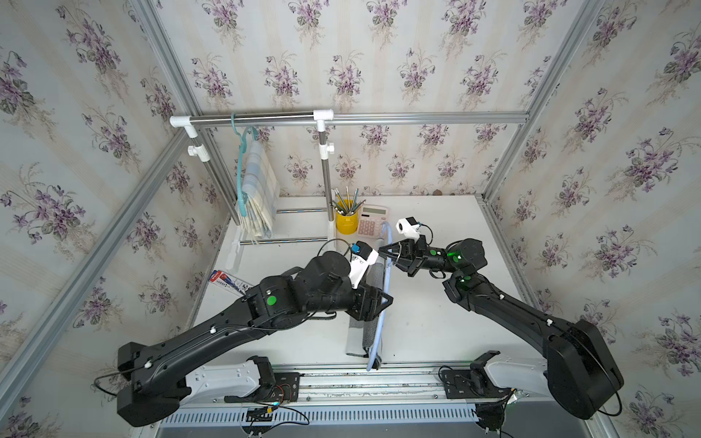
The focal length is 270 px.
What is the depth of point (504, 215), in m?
1.17
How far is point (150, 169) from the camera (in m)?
0.75
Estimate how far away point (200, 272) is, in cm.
101.0
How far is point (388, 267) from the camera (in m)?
0.62
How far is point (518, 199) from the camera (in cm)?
107.9
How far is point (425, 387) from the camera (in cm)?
76.0
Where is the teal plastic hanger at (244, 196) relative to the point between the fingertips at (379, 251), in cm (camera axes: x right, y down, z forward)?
-37.9, -14.4, 13.6
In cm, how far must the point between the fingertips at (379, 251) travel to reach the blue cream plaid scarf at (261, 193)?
44.3
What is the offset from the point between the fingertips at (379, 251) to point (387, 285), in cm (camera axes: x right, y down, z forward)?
1.5, 7.1, -4.1
